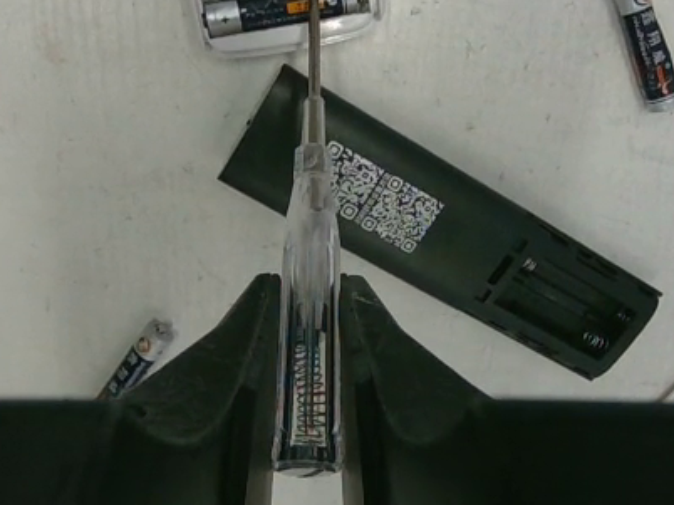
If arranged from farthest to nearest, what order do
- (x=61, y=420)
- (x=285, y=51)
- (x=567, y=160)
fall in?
(x=567, y=160) → (x=285, y=51) → (x=61, y=420)

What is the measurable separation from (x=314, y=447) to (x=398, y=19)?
0.129 meters

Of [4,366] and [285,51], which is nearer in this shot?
[285,51]

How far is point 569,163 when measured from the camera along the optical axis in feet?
0.705

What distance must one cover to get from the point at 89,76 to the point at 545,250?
0.495ft

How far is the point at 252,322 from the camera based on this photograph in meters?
0.111

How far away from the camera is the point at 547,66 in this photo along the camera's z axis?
0.662 feet

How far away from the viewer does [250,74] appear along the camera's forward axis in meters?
0.195

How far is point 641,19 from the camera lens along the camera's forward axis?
0.622 feet

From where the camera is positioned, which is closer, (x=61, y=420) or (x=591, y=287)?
(x=61, y=420)

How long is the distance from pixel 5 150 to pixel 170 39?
6.2 cm

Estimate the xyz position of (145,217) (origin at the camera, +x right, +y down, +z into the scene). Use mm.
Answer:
(-61, -11, 209)

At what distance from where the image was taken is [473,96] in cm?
20.3

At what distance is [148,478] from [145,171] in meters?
0.171

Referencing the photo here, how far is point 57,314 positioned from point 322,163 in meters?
0.127

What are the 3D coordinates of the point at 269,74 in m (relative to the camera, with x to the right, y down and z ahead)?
(-0.020, -0.053, 0.195)

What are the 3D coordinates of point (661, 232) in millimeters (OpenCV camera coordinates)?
(111, -7, 227)

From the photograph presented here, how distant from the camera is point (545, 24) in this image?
19.7 cm

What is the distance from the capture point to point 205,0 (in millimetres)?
174

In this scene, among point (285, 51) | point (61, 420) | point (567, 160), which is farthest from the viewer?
point (567, 160)

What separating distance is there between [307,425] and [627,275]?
14.5 cm

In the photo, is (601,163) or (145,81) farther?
(601,163)

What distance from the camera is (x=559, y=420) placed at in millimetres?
35
